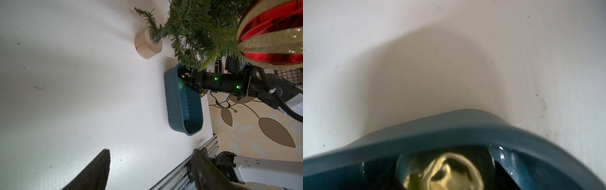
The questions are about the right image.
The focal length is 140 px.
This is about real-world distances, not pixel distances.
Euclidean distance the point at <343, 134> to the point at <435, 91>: 0.088 m
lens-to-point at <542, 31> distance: 0.104 m
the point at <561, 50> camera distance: 0.105 m
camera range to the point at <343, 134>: 0.116 m
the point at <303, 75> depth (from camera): 0.110 m
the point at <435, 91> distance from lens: 0.109 m
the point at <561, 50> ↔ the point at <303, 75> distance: 0.202 m
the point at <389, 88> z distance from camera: 0.109 m
